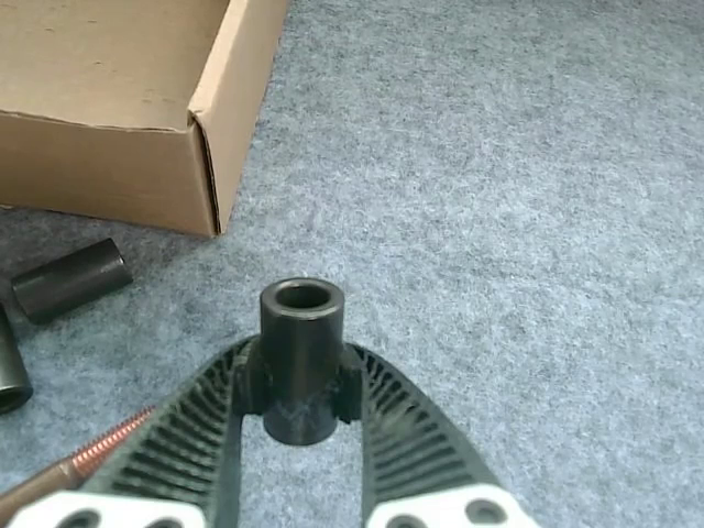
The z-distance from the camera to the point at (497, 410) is 7.0 inches.
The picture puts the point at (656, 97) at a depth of 11.1 inches.
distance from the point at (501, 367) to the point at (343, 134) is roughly 4.9 inches
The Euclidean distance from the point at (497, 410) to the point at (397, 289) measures 2.2 inches.
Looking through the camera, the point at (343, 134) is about 9.2 inches away.
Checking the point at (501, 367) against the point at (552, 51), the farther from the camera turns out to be the point at (552, 51).
